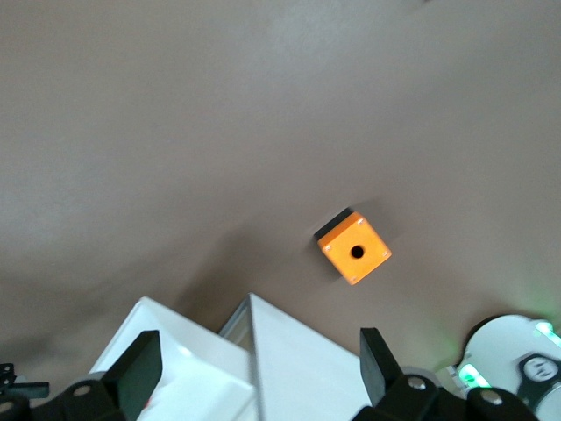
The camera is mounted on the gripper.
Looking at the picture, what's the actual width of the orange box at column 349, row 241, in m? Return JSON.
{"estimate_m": 0.074}
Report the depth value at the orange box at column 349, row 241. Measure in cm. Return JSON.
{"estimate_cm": 48.0}
